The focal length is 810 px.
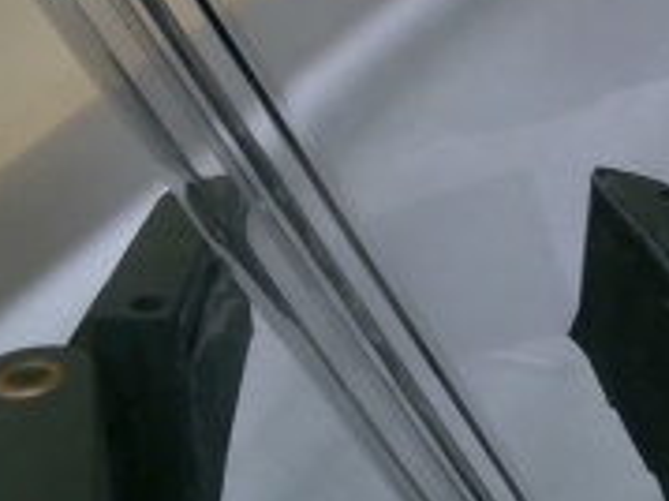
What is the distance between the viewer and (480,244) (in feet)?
0.563

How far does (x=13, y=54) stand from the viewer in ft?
0.438

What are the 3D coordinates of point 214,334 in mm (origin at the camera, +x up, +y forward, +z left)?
(-8, 83, 12)

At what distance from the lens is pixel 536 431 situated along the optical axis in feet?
0.524

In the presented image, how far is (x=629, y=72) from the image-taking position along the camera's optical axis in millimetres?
193

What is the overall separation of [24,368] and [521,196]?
0.128m

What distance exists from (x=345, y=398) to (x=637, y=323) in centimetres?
7.4

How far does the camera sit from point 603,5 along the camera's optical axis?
0.199 metres

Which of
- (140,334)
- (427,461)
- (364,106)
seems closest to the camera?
(140,334)

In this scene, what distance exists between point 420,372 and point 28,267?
0.256 feet

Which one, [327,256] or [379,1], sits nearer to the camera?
[327,256]

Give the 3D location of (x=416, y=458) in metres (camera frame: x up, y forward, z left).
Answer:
(-0.038, 0.151, -0.015)

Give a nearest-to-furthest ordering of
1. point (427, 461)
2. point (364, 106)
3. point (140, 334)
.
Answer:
point (140, 334) → point (427, 461) → point (364, 106)

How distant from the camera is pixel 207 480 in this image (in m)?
0.082

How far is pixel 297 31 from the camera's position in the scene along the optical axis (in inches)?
7.18

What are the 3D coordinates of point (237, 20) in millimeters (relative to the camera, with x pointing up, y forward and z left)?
(52, 180, 22)

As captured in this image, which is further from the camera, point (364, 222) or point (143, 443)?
point (364, 222)

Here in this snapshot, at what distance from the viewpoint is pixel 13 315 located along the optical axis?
0.503 ft

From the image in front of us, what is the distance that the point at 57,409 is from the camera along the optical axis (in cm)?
6.4

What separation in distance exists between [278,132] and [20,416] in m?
0.117

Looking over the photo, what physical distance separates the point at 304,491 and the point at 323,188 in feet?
0.197

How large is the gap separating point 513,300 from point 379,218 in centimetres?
3.2

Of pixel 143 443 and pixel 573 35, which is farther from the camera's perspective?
pixel 573 35
